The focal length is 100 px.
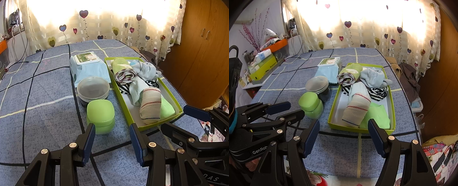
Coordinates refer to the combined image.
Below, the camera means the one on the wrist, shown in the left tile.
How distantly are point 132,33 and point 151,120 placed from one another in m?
0.810

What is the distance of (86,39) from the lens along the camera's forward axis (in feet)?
2.155

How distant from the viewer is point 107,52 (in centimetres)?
46.3

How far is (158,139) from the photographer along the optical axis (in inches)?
7.57

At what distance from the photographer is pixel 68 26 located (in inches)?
18.87

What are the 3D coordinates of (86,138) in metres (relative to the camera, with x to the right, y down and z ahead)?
(-0.026, 0.042, 0.083)

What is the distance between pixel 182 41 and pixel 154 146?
109.4 cm

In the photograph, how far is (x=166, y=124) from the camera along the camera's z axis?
109 millimetres

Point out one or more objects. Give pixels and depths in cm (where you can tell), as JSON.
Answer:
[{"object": "lime-green tray", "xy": [122, 100], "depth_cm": 22.9}, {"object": "clear-lidded round tub", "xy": [93, 89]}, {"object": "pale-blue sock", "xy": [146, 70], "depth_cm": 27.2}, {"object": "beige striped sock", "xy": [150, 103], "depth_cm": 20.3}, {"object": "wooden wardrobe", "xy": [209, 49]}, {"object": "green roll", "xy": [123, 70], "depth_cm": 22.8}]

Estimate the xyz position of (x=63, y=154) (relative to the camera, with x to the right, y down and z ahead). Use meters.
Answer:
(-0.040, 0.047, 0.058)

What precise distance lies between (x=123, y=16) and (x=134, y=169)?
83.0 centimetres

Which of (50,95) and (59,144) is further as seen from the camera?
(50,95)

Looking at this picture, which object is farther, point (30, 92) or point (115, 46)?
point (115, 46)

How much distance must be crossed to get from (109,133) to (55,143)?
120mm

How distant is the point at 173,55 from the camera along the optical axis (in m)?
0.870

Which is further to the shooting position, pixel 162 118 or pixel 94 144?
pixel 162 118

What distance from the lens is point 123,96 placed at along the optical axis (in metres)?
0.268

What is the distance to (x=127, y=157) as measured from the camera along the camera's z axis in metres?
0.162
